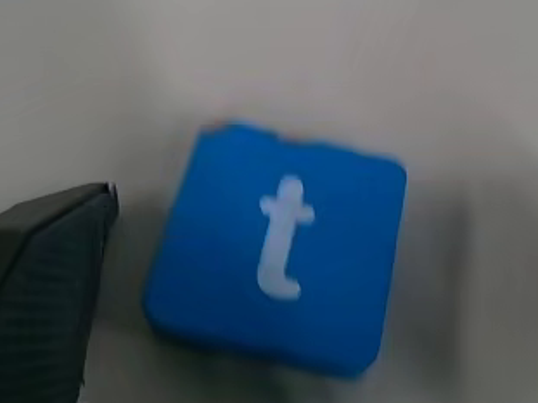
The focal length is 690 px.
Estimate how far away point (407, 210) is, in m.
0.115
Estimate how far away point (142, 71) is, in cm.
12.4
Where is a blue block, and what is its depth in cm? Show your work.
Pixel: (274, 265)
Edge pixels: (169, 222), (392, 273)
Size in the image = √((392 - 169)² + (273 - 222)²) = 229 px
Physical size ≈ 3.3 cm
Depth = focal length × physical size / size in the image = 690 × 3.3 / 229 = 9.9 cm
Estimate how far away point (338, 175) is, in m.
0.103
